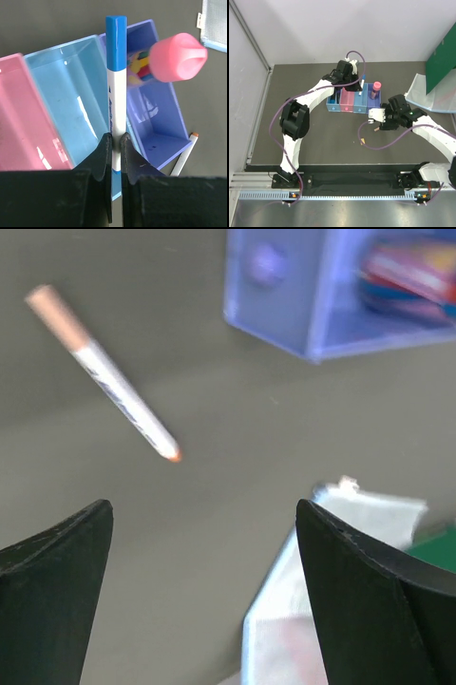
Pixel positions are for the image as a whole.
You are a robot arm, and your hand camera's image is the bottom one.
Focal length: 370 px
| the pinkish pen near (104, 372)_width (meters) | 0.014 |
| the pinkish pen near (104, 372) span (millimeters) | 125 |
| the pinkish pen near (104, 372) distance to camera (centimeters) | 19.7 |
